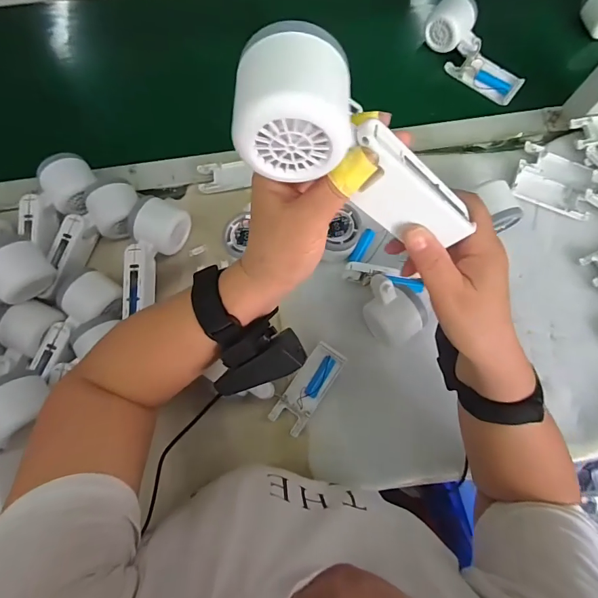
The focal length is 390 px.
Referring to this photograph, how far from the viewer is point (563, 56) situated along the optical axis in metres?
0.640

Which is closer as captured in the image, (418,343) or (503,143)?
(418,343)

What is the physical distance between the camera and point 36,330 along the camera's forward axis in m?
0.418

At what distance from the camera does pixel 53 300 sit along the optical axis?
0.442m

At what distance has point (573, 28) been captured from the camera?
62.1 cm

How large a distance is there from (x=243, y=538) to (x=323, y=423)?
19.9cm

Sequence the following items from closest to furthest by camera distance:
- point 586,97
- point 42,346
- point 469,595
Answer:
point 469,595
point 42,346
point 586,97

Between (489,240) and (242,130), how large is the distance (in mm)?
176

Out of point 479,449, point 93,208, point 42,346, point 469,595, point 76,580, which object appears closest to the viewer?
point 76,580

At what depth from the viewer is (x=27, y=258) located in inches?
16.20

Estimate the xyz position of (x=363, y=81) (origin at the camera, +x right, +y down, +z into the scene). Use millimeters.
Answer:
(158, -531, 964)

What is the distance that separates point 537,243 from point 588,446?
0.813 ft

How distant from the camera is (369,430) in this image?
0.443 meters

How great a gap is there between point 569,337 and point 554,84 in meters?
0.455

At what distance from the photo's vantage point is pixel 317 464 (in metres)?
0.440

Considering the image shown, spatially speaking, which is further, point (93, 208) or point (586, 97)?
point (586, 97)

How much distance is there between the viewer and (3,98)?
3.331 feet

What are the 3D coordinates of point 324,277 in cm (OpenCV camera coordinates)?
(3.1, -2.6, 48.8)

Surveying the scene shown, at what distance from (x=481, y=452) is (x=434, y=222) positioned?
225 millimetres

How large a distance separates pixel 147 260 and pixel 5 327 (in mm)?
160

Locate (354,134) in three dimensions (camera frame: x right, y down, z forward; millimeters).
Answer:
(31, -92, 220)

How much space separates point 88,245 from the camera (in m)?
0.480

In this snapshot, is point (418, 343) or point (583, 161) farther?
point (583, 161)
